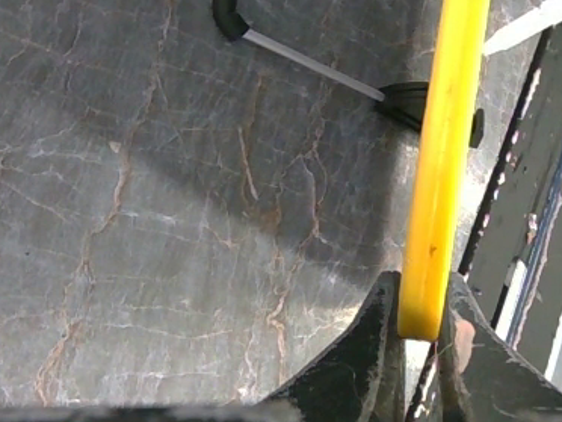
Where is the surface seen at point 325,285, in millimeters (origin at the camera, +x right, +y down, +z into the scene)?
(23, 37, 332)

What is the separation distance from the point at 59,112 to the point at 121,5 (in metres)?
0.05

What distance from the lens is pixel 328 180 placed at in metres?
0.33

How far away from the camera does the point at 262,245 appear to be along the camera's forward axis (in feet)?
1.02

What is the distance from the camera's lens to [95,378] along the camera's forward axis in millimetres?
269

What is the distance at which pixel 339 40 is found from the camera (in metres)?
0.34

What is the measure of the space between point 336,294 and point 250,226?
0.06 meters

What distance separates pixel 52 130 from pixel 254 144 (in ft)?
0.28

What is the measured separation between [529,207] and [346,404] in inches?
15.64

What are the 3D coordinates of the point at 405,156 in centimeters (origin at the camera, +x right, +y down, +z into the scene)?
(7.1, -3.1, 36.6)

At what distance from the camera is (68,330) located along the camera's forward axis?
0.866 feet

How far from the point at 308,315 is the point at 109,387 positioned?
0.10 metres

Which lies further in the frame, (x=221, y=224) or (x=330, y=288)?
(x=330, y=288)

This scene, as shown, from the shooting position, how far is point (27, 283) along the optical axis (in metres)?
0.26

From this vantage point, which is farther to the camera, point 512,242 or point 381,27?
point 512,242

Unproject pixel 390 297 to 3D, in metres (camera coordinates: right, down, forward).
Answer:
(0.021, 0.016, 0.121)

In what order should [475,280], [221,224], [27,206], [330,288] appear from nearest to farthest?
1. [27,206]
2. [221,224]
3. [330,288]
4. [475,280]

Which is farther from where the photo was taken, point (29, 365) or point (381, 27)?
point (381, 27)

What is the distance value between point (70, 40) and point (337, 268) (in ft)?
0.52

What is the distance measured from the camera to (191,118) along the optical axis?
0.955ft

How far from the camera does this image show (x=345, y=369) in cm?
9.0

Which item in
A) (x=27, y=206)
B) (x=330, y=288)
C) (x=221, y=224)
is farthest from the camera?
(x=330, y=288)

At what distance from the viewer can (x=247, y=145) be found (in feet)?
1.01
